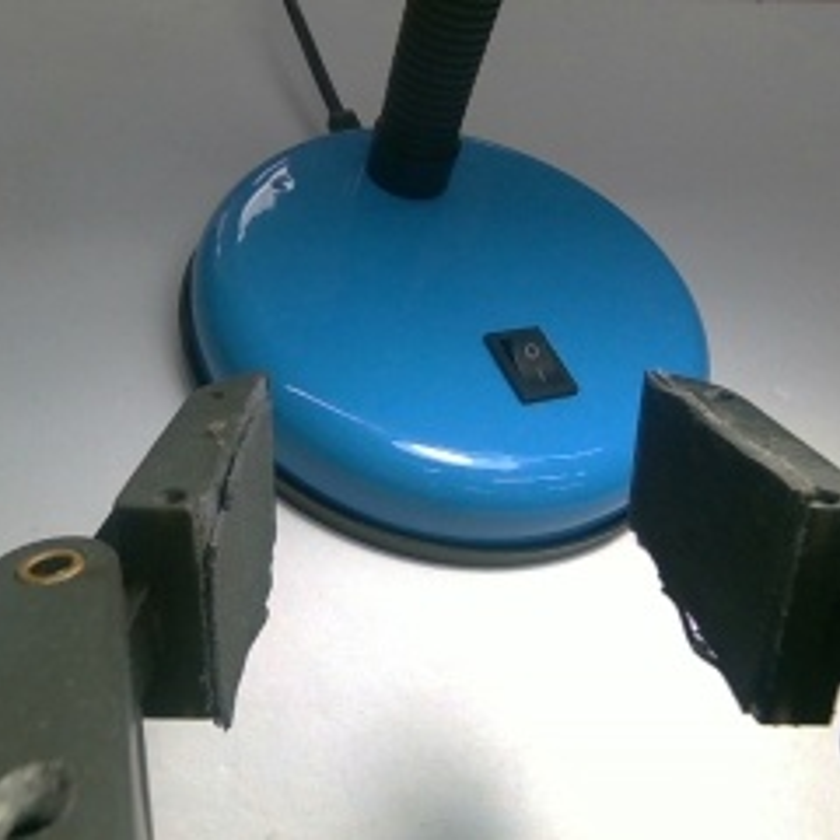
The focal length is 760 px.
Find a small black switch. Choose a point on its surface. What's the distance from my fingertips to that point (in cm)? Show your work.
Where the fingertips would meet: at (446, 433), depth: about 11.2 cm
Small black switch: at (533, 372), depth: about 17.3 cm
Forward = object depth - fingertip depth = 17.3 - 11.2 = 6.1 cm
Right of the fingertips: about 2.5 cm
Down from the fingertips: about -1.3 cm
Straight-line distance = sqrt(forward^2 + right^2 + down^2) = sqrt(6.1^2 + 2.5^2 + (-1.3)^2) = 6.7 cm
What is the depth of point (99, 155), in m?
0.232
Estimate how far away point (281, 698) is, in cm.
14.3
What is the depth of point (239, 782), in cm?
13.3
